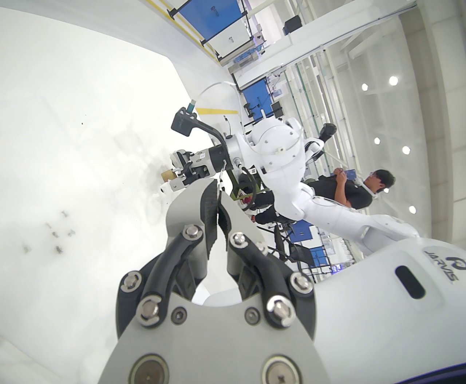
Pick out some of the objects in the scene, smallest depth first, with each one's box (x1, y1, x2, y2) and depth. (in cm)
blue panel: [179, 0, 241, 40]; 302.7 cm
white panel: [209, 17, 250, 57]; 392.9 cm
black monitor: [271, 101, 284, 118]; 437.0 cm
blue panel: [242, 79, 273, 121]; 492.2 cm

